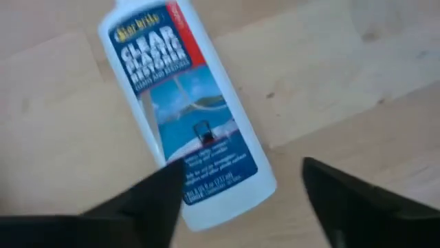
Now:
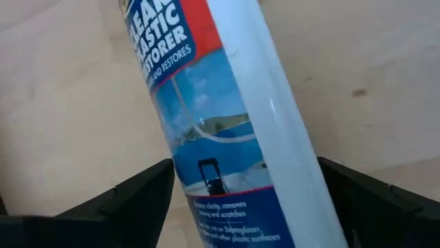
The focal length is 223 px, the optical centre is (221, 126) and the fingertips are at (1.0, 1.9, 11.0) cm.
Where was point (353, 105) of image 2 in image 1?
[268, 103]
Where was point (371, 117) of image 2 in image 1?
[278, 110]
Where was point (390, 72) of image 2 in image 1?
[284, 83]
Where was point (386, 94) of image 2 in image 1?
[284, 95]
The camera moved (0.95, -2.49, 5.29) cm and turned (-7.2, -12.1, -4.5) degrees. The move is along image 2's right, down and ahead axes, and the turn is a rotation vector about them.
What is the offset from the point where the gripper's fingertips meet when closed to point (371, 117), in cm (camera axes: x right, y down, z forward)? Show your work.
Same point in image 1: (278, 110)
Lens distortion: small
Corrected for the turn = (278, 110) rotated by (7.2, 12.1, 4.5) degrees = (336, 86)
Parallax in x = 336 - 371 = -35 px
Pixels from centre = 336 - 221 = 115 px
Depth = (focal length × move right - pixels from centre × move ahead) / parallax = (223 × 0.95 - 115 × 5.29) / (-35) = (211.85 - 608.35) / (-35) = -396.5 / (-35) = 11.3 cm
Right of the camera = (x - centre x) × depth / focal length = (371 - 221) × 11.3 / 223 = 7.6 cm
Down from the camera = (y - centre y) × depth / focal length = (117 - 126) × 11.3 / 223 = -0.5 cm
From the fingertips = (right, down, depth) - fingertips = (7.6, -0.5, 11.3) - (1.0, 1.9, 11.0) = (6.6, -2.4, 0.3) cm
Between the fingers? no
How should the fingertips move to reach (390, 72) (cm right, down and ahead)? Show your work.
Same point in image 1: (284, 83)
Lens distortion: small
Corrected for the turn = (284, 83) rotated by (7.2, 12.1, 4.5) degrees = (347, 55)
Parallax in x = 347 - 390 = -43 px
Pixels from centre = 347 - 221 = 126 px
Depth = (focal length × move right - pixels from centre × move ahead) / parallax = (223 × 0.95 - 126 × 5.29) / (-43) = (211.85 - 666.54) / (-43) = -454.69 / (-43) = 10.6 cm
Right of the camera = (x - centre x) × depth / focal length = (390 - 221) × 10.6 / 223 = 8.0 cm
Down from the camera = (y - centre y) × depth / focal length = (72 - 126) × 10.6 / 223 = -2.6 cm
From the fingertips = (right, down, depth) - fingertips = (8.0, -2.6, 10.6) - (1.0, 1.9, 11.0) = (7.0, -4.5, -0.4) cm
Between the fingers? no
